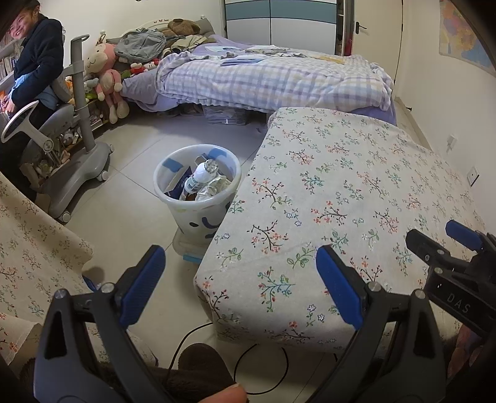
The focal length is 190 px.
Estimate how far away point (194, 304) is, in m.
0.47
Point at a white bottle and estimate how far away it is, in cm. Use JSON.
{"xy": [205, 171], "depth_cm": 32.3}
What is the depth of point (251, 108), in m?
0.76
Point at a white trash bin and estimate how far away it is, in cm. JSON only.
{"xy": [198, 220], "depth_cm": 37.6}
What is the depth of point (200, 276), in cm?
23.3
